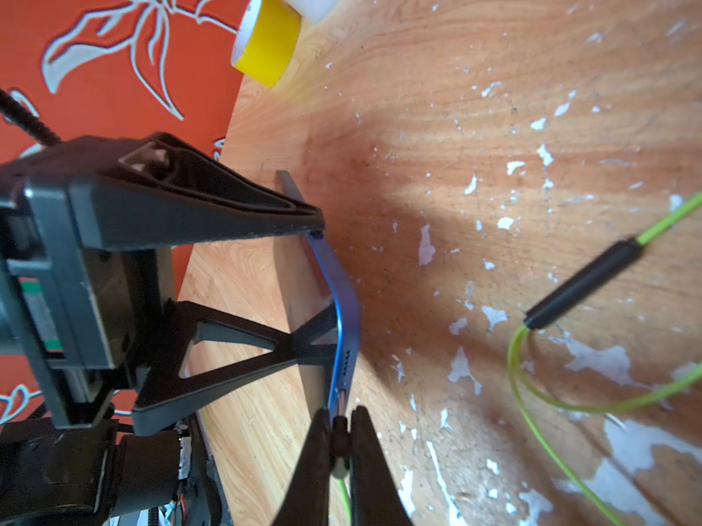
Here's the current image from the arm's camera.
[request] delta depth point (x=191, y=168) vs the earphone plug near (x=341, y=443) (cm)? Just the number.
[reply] 3.3
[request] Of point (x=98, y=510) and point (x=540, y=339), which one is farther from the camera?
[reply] point (x=98, y=510)
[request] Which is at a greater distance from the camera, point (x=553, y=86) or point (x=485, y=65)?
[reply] point (x=485, y=65)
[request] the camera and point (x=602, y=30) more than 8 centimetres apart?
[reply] Yes
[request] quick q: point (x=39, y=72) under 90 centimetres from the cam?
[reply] Yes
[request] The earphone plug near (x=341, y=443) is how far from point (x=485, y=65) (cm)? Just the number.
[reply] 16.3
